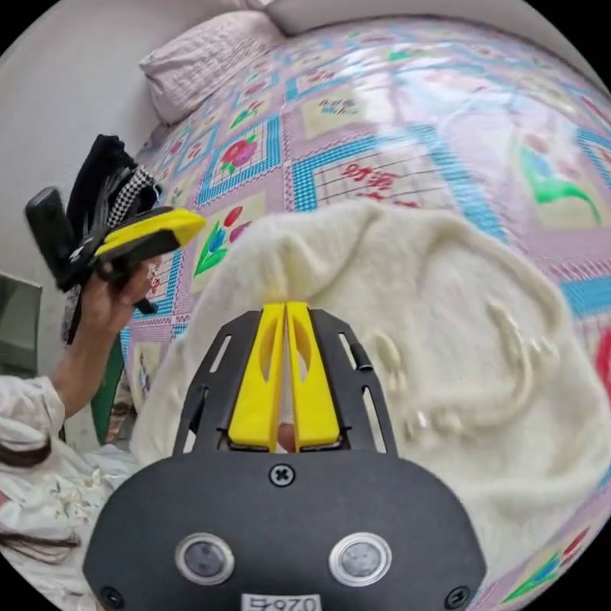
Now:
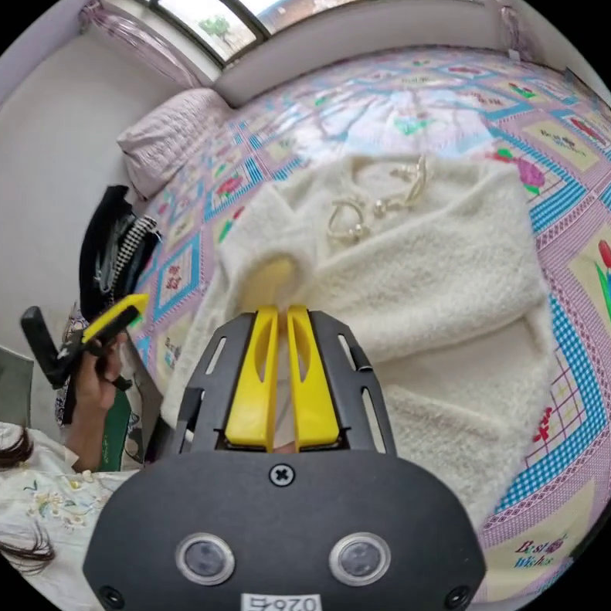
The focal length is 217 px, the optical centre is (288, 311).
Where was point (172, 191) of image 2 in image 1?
[191, 126]
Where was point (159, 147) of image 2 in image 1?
[187, 71]
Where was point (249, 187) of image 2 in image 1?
[258, 169]
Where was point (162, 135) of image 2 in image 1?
[192, 59]
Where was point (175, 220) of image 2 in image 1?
[178, 176]
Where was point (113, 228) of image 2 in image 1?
[103, 186]
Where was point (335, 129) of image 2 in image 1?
[413, 111]
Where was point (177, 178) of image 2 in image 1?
[202, 109]
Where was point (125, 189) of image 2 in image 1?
[118, 140]
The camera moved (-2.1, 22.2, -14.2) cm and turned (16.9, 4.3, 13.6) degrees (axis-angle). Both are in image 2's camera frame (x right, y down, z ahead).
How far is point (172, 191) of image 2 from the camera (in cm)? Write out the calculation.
Match in image 1: (191, 126)
Lens distortion: too large to triangulate
Depth ≈ 110.5 cm
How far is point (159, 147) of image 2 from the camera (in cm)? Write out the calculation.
Match in image 1: (187, 71)
Lens distortion: too large to triangulate
Depth ≈ 117.6 cm
